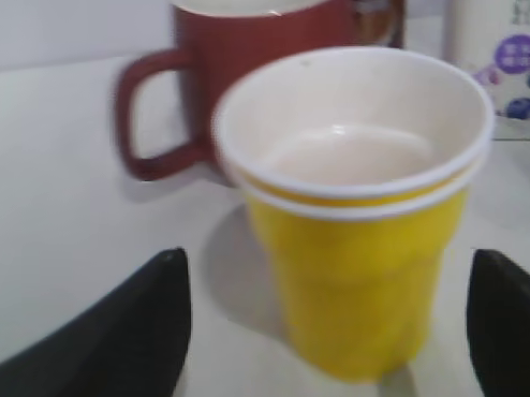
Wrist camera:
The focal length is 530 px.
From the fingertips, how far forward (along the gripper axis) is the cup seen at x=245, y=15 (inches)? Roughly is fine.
4 in.
